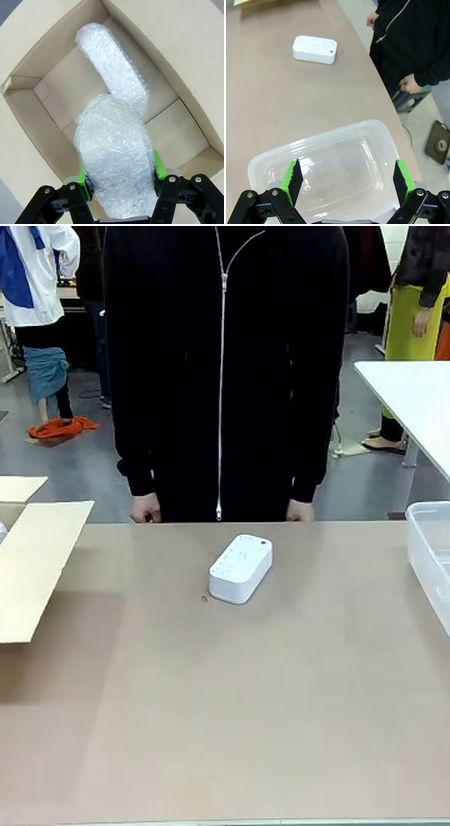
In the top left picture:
Based on this photo, what's the distance between the open cardboard box near column 186, row 61 and pixel column 140, row 82?

It's about 75 mm.

Give the range difference of the open cardboard box near column 186, row 61 relative to the bubble-wrapped clock near column 113, row 154.

By about 91 mm.

Based on this photo, what's the distance between the bubble-wrapped clock near column 113, row 154 and pixel column 219, row 204?

~77 mm

How much depth separates pixel column 219, row 204 from pixel column 48, row 33?

Looks like 174 mm.

